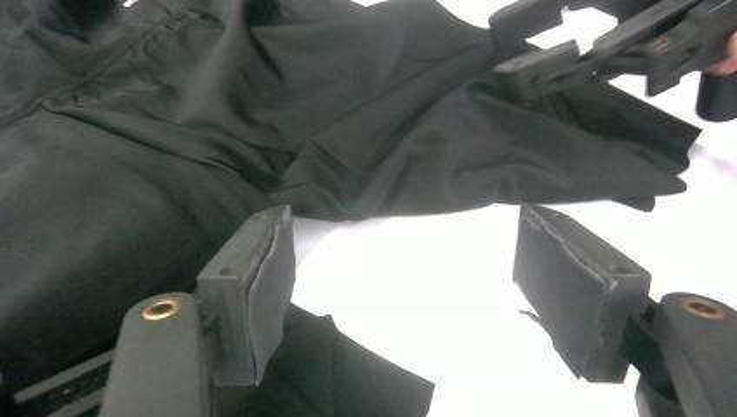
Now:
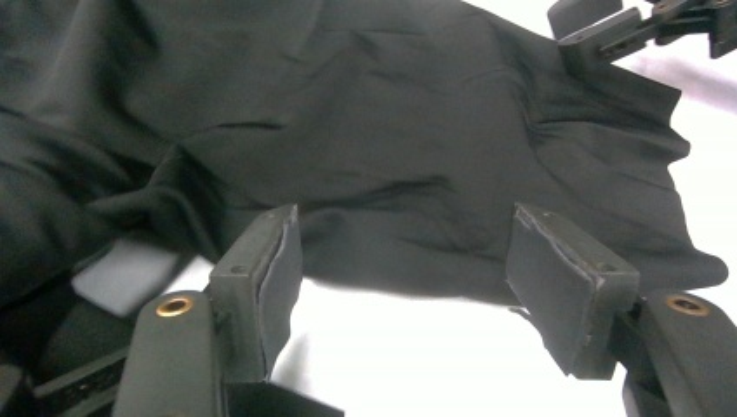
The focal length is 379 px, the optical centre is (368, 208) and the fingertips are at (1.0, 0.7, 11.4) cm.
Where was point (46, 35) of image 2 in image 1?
[191, 65]
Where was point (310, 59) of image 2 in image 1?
[394, 84]
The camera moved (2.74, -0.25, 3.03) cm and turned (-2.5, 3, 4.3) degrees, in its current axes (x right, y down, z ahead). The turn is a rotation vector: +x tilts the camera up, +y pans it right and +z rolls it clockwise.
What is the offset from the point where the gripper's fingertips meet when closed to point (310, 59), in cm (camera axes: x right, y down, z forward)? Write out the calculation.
Match in image 1: (394, 84)
Lens distortion: small
Corrected for the turn = (394, 84) rotated by (2.5, -3, -4.3) degrees = (364, 65)
Parallax in x = 364 − 310 = 54 px
Pixels from centre = 364 − 368 = -4 px
Depth = (focal length × move right − pixels from centre × move ahead) ÷ parallax = (379 × 2.74 − (-4) × 3.03) ÷ 54 = (1038.46 − (-12.12)) ÷ 54 = 1050.58 ÷ 54 = 19.5 cm
Right of the camera = (x − centre x) × depth ÷ focal length = (310 − 368) × 19.5 ÷ 379 = -3.0 cm
Down from the camera = (y − centre y) × depth ÷ focal length = (59 − 208) × 19.5 ÷ 379 = -7.7 cm
From the fingertips = (right, down, depth) − fingertips = (-3.0, -7.7, 19.5) − (1.0, 0.7, 11.4) = (-4.0, -8.4, 8.1) cm
Would the fingertips close on that exact spot? no
